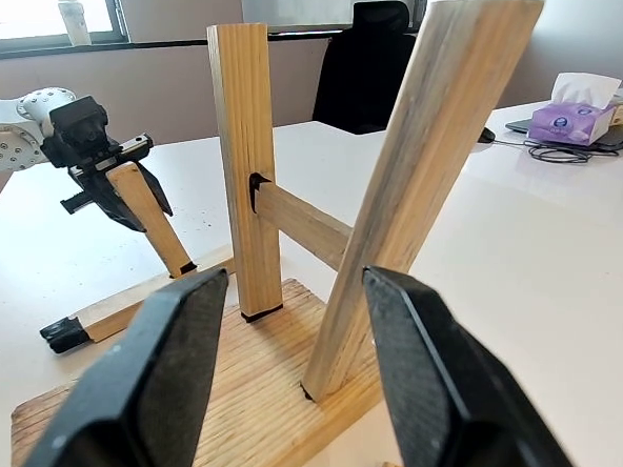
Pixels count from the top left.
Am I right that point column 577, row 158 is closer to the camera than point column 361, row 387, or not?
No

Am I right that point column 143, row 327 is closer to the camera than point column 607, row 307, or not?
Yes

Am I right that point column 133, row 269 is closer to the camera than point column 433, row 87, or not?
No

Say whether point column 183, row 262 is located less than 46 centimeters from the camera that shot this.
Yes

how far away is point column 433, row 87 from point column 577, row 158
Tell me briefly.
The distance from point column 577, row 158 to point column 433, row 87 is 72 centimeters.

How far is point column 133, row 269 away from point column 143, row 327? Tell me briefly.
Point column 143, row 327 lies at a distance from point column 133, row 269 of about 35 centimeters.

